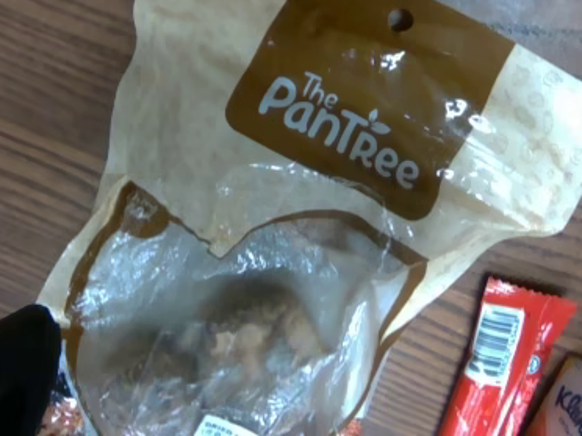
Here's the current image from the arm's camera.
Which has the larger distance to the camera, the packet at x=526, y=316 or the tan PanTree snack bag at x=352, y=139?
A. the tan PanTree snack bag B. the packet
B. the packet
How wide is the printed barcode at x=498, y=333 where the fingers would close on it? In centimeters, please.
1.5 cm
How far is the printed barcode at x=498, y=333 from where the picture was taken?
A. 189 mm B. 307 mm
A. 189 mm
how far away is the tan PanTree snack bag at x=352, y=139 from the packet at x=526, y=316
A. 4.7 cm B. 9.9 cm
B. 9.9 cm
